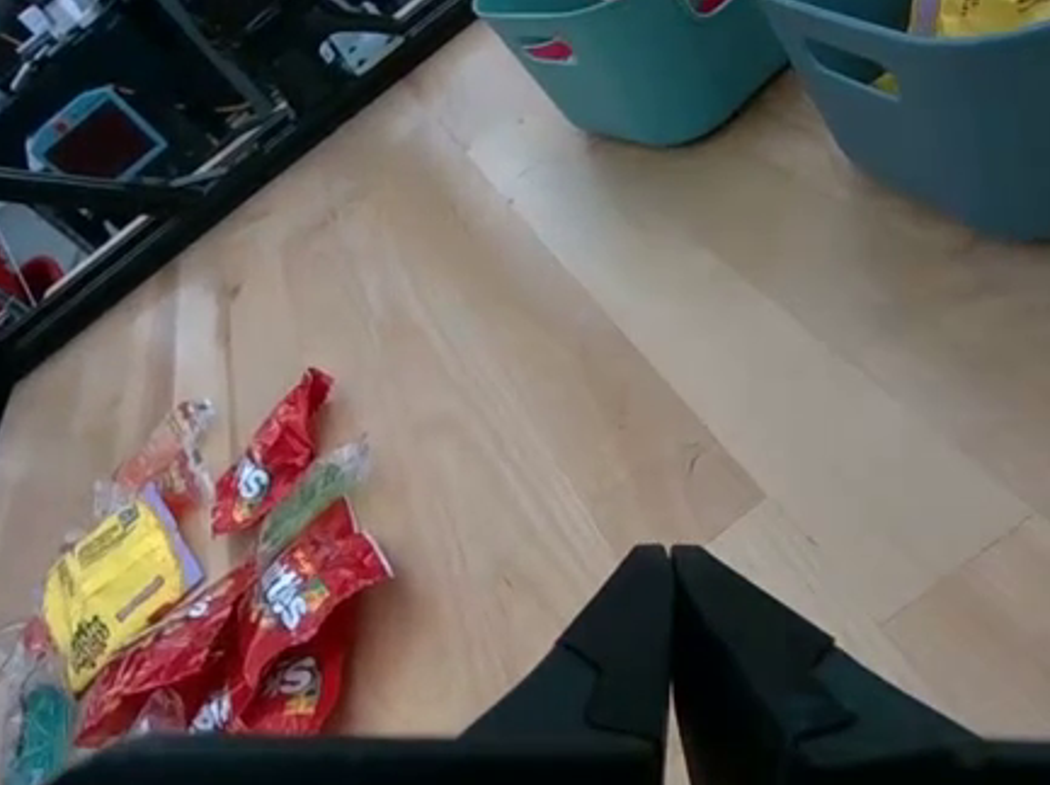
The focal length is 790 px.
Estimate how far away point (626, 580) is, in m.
0.091
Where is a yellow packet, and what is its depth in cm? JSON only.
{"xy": [124, 573], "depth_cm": 36.1}
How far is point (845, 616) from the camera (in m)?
0.198
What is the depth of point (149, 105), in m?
2.533
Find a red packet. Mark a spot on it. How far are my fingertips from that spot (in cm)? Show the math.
Where the fingertips would meet: at (673, 569), depth ≈ 10.9 cm
Red packet: at (255, 485), depth ≈ 35.6 cm
Forward = object depth - fingertip depth = 35.6 - 10.9 = 24.7 cm
Right of the fingertips ≈ -16.6 cm
Down from the fingertips ≈ 0.4 cm
Total distance = √(forward² + right² + down²) = √(24.7² + (-16.6)² + 0.4²) = 29.8 cm
